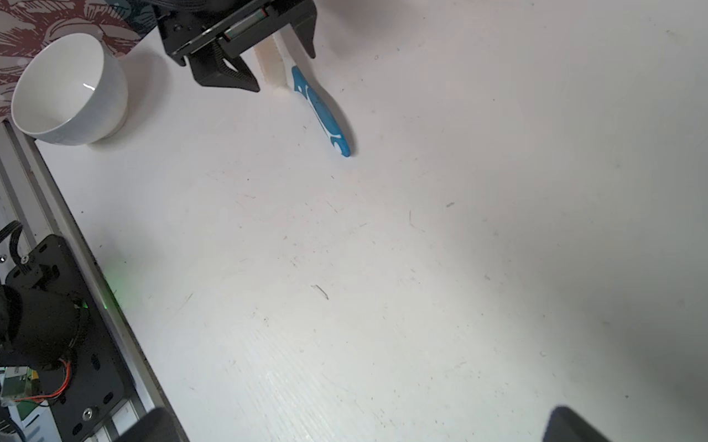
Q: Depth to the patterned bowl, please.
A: I can't spot any patterned bowl.
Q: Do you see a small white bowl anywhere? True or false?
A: True
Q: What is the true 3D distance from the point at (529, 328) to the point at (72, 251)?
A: Somewhere around 45.5 cm.
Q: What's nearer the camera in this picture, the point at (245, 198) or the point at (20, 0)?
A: The point at (245, 198) is closer.
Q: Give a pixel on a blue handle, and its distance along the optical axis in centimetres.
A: (324, 114), 35.4 cm
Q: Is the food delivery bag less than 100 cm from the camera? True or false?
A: I can't spot any food delivery bag.
